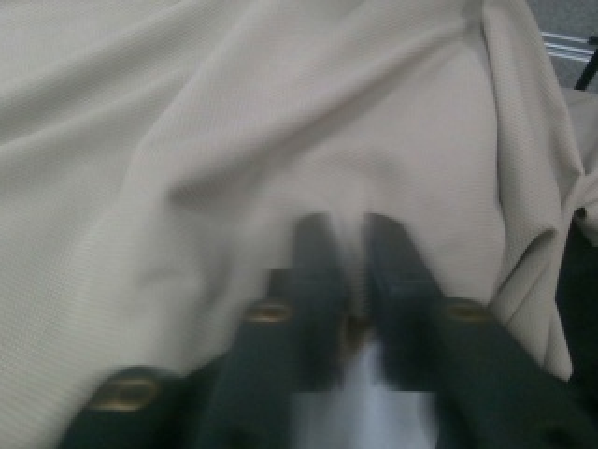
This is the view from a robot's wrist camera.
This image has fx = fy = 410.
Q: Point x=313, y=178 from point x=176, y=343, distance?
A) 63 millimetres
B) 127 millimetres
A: A)
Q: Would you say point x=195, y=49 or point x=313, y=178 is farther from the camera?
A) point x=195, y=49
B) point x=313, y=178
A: A)
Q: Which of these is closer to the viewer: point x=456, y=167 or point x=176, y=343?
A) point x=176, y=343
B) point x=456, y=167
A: A)
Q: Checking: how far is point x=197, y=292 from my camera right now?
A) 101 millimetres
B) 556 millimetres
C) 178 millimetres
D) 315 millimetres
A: A)
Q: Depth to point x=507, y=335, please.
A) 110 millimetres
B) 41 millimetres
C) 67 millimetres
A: C)
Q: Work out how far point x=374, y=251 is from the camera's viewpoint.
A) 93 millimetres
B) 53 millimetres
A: A)
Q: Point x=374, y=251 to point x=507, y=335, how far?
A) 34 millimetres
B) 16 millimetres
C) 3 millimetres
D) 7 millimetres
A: A)
